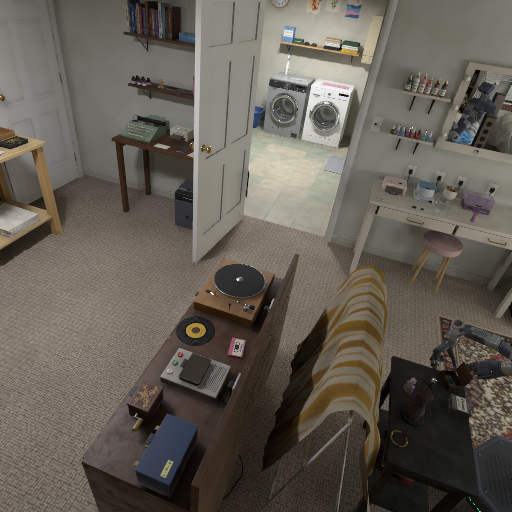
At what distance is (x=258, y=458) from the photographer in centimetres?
199.8

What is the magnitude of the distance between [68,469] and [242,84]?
9.082 feet

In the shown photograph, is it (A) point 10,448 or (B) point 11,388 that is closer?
(A) point 10,448

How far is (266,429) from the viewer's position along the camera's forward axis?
83.89 inches

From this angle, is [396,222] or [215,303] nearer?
[215,303]

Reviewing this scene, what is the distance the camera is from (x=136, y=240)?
3427mm

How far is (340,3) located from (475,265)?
4293 millimetres

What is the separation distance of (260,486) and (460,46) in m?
3.046

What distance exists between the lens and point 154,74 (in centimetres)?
341.7

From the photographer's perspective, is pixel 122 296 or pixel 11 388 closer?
pixel 11 388

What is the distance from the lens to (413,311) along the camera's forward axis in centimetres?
307.3

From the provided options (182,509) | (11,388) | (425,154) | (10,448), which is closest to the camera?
(182,509)

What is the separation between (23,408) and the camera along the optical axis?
2072mm

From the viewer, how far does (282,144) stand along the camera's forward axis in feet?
19.192

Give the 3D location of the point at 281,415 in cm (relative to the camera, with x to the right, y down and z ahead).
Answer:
(11.9, 74.5, 175.0)

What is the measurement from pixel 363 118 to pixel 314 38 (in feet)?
11.493

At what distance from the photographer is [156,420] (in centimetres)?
136.2

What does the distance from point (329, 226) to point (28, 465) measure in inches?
114.51

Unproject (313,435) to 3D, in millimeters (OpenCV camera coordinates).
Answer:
(328, 1023, 2134)

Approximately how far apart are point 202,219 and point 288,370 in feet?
4.526

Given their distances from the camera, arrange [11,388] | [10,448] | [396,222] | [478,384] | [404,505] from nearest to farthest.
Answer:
1. [404,505]
2. [10,448]
3. [11,388]
4. [478,384]
5. [396,222]

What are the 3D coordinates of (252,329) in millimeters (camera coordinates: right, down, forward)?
(-16, 346, 1764)

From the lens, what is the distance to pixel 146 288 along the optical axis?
9.643 feet
